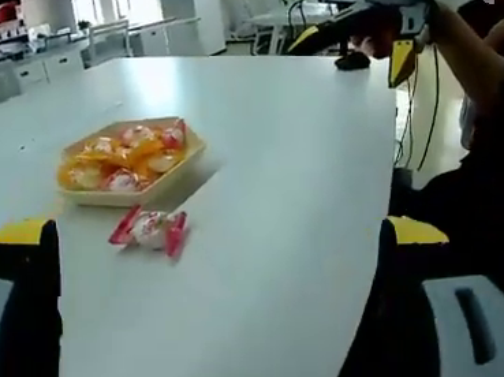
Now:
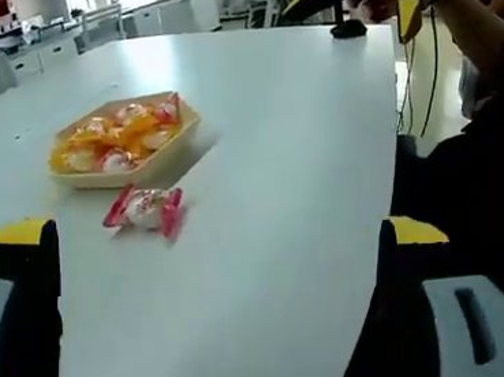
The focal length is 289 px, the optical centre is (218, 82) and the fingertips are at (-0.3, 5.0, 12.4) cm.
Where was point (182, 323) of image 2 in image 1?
[183, 335]
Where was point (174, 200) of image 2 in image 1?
[179, 223]
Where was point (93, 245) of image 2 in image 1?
[98, 258]
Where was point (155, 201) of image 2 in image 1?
[160, 223]
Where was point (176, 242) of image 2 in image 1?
[180, 261]
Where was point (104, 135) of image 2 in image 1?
[112, 155]
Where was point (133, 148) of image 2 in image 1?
[140, 169]
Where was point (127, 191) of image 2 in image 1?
[133, 211]
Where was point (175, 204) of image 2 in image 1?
[180, 226]
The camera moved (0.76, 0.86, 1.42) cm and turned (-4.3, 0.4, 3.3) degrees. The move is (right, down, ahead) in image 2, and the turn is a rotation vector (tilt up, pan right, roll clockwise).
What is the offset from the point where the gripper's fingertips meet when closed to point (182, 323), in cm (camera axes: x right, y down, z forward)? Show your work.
In image 1: (183, 335)
Lens distortion: too large to triangulate
Depth ~ 13.6 cm
Right of the camera ~ -2.3 cm
Down from the camera ~ 15.4 cm
Offset = (right, down, depth) - fingertips = (-2.3, 15.4, 13.6) - (-0.3, 5.0, 12.4) = (-2.0, 10.4, 1.2) cm
Would closing now pinch that exact spot? no
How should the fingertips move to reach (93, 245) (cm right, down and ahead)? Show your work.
In image 1: (98, 258)
Lens distortion: large, but it has little effect on this depth
Without the rotation = (98, 258) rotated by (4.3, -0.4, -3.3) degrees = (110, 236)
Parallax in x = 110 - 93 = 17 px
Pixels from centre = 110 - 218 = -108 px
Depth = (focal length * move right - pixels from centre * move ahead) / parallax = (289 * 0.76 - (-108) * 1.42) / 17 = (219.64 - (-153.36)) / 17 = 373 / 17 = 21.9 cm
Right of the camera ~ -11.6 cm
Down from the camera ~ 15.1 cm
Offset = (right, down, depth) - fingertips = (-11.6, 15.1, 21.9) - (-0.3, 5.0, 12.4) = (-11.3, 10.1, 9.5) cm
Would closing now pinch that exact spot? no
